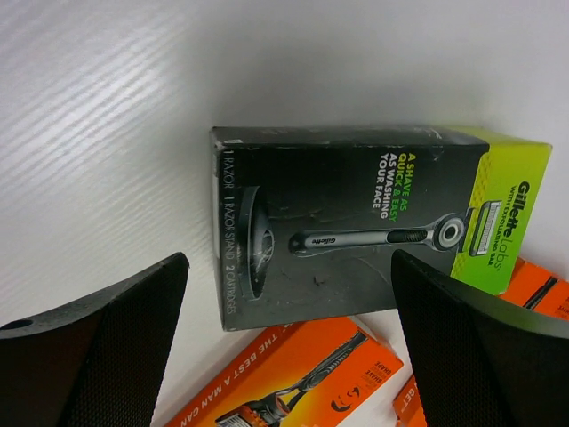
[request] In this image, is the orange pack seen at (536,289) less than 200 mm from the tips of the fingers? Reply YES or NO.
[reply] NO
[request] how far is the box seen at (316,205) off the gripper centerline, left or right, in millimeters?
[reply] 14 mm right
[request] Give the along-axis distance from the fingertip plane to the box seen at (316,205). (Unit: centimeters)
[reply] 2.7 cm
